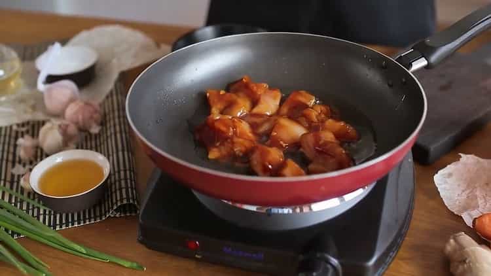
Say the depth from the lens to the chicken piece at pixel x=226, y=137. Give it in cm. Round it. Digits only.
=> 77
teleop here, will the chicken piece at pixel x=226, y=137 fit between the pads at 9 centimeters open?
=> Yes
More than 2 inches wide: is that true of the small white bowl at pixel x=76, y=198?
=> Yes
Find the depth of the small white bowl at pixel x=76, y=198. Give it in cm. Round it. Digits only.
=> 80
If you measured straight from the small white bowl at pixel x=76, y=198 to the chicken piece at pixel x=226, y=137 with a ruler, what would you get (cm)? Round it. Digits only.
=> 16
